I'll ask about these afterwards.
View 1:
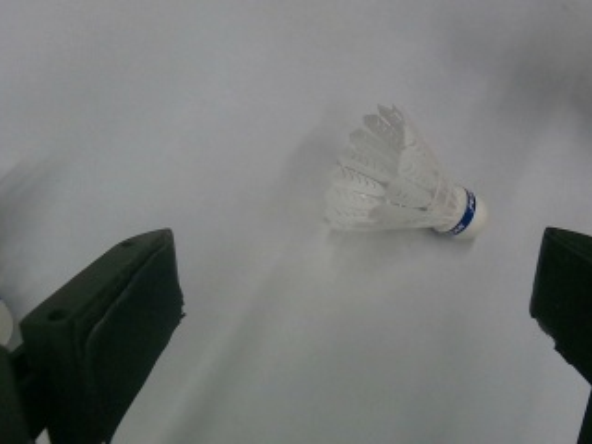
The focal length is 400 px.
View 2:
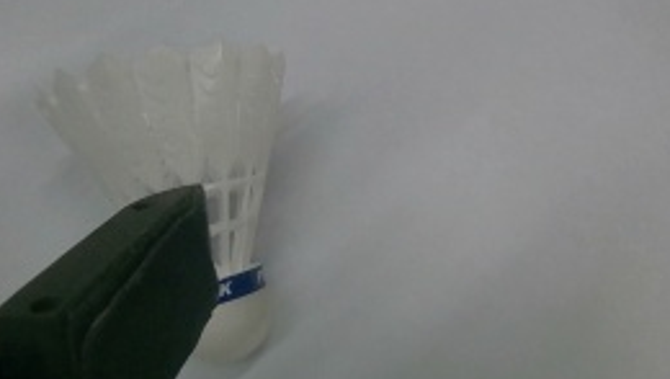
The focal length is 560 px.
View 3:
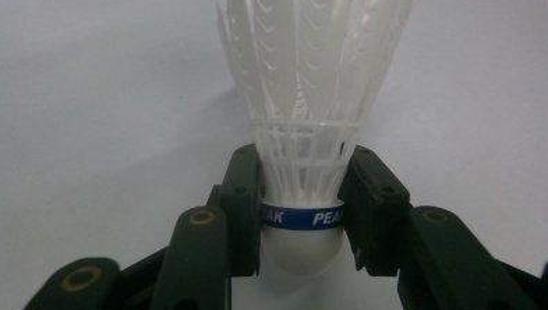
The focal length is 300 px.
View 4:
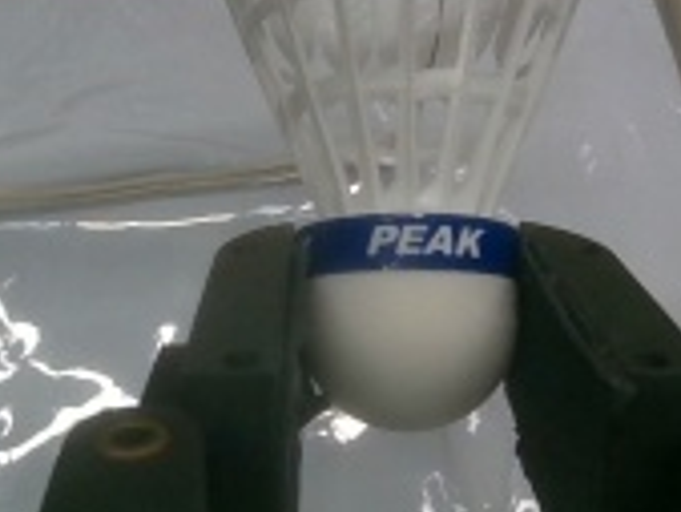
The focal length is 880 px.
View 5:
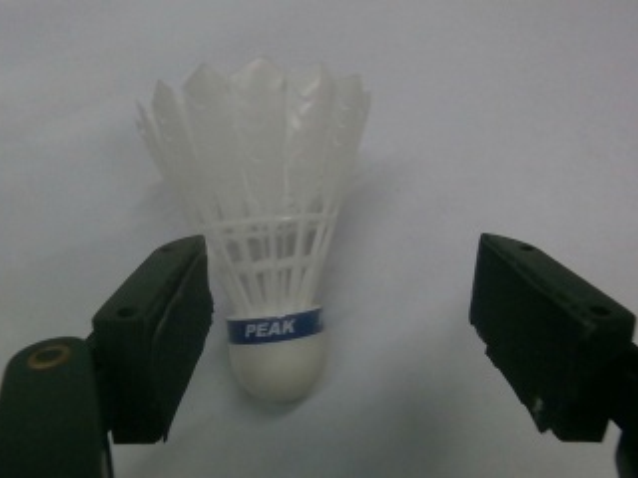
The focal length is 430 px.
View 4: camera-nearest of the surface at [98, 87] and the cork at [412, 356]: cork at [412, 356]
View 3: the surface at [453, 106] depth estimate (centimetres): 15.3
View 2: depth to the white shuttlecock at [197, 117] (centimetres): 13.6
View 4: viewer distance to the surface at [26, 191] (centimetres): 32.6
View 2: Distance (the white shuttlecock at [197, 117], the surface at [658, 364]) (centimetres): 17.2
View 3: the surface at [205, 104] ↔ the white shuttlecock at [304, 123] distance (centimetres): 7.0
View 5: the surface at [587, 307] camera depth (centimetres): 6.9
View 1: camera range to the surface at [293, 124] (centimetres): 22.6
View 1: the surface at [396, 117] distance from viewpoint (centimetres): 18.5
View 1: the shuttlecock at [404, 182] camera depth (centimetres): 16.5
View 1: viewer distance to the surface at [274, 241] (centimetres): 19.9
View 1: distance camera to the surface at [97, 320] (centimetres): 6.7
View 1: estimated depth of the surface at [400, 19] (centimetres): 27.5
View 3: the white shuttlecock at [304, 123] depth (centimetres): 7.0
